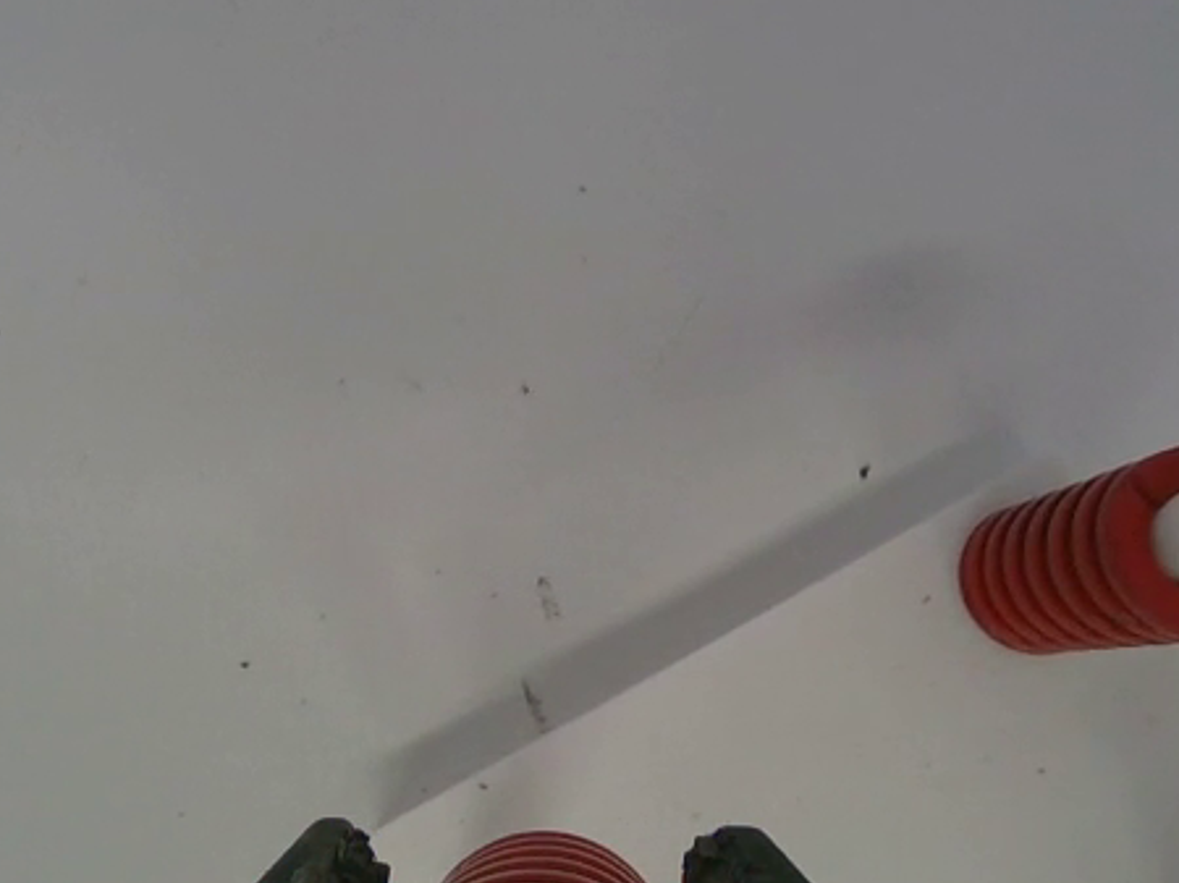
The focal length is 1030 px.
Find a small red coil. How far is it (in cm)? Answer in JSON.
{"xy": [1059, 569], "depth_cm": 17.4}
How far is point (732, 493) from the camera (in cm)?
22.5
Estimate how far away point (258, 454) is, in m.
0.224
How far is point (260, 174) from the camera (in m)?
0.236
